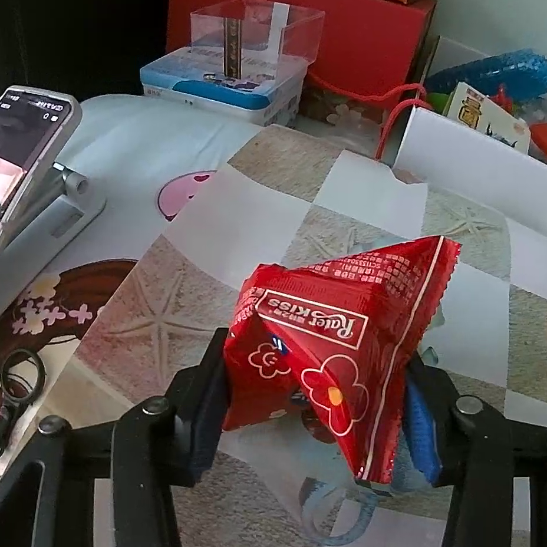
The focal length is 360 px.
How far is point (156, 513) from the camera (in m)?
0.044
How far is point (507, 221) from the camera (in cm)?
22.7
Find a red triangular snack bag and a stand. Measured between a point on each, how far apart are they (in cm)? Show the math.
Red triangular snack bag: pixel (339, 328), depth ~ 8.9 cm
Stand: pixel (46, 230), depth ~ 16.0 cm
Offset across the image ~ 15.2 cm
Depth offset = 16.0 - 8.9 = 7.1 cm
Total distance = sqrt(offset across the image**2 + depth offset**2) = sqrt(15.2**2 + 7.1**2) = 16.8 cm
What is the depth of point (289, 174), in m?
0.216
